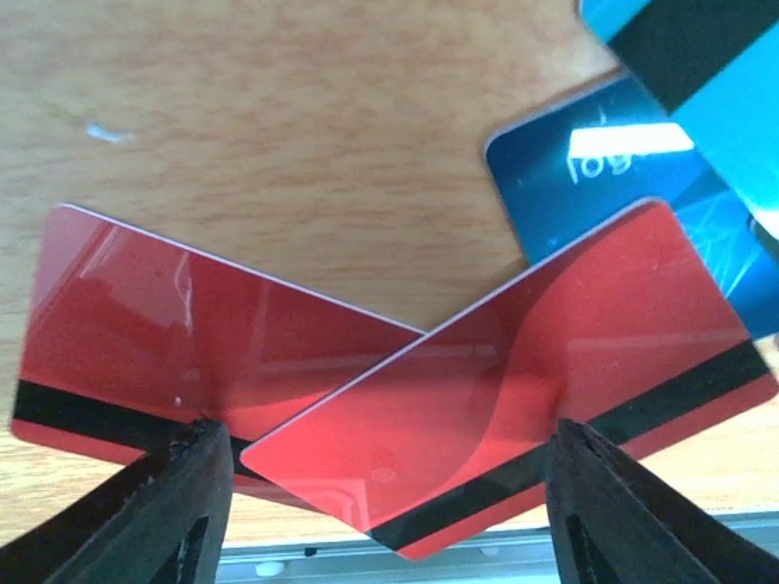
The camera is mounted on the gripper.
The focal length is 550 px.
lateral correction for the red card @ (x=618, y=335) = Right.
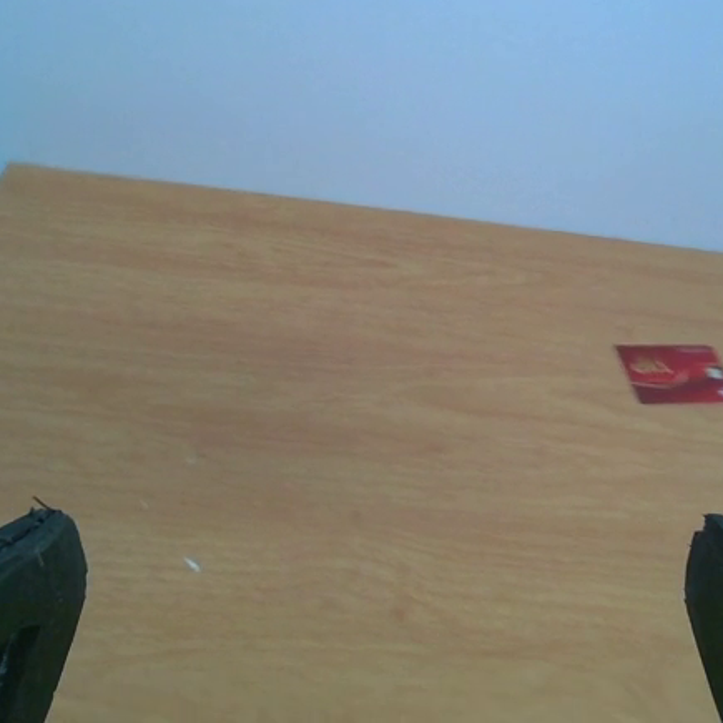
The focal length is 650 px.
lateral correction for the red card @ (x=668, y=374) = Right.
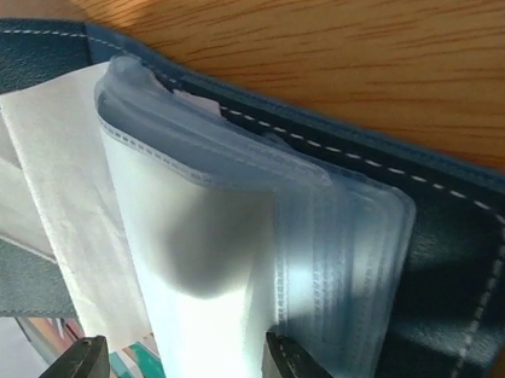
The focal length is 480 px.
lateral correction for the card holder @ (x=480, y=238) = Right.
